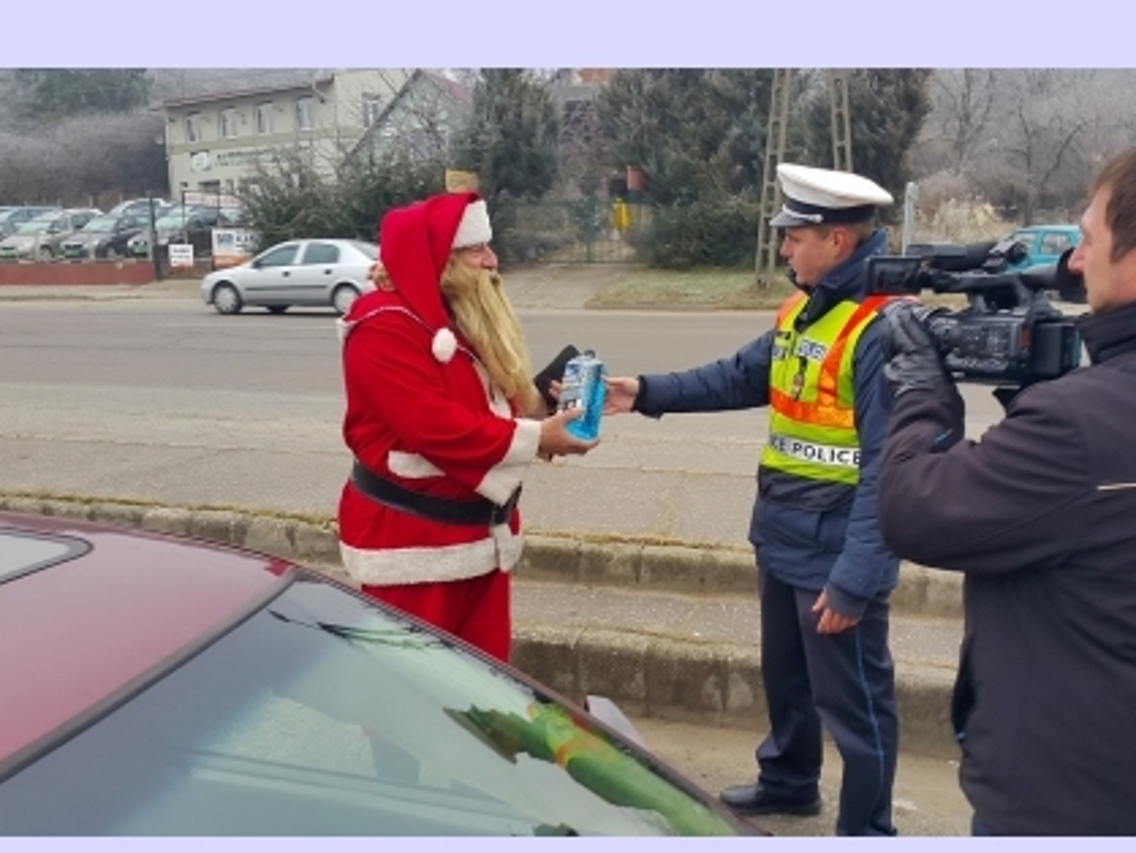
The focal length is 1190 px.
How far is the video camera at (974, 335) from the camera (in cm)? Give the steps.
Opposite edges: (865, 291), (1070, 291)
Real size ≈ 34.8 cm
Size in pixels = 1070 - 865 = 205 px
Distance from the camera = focal length × real size / size in pixels = 1190 × 34.8 / 205 = 202.0 cm
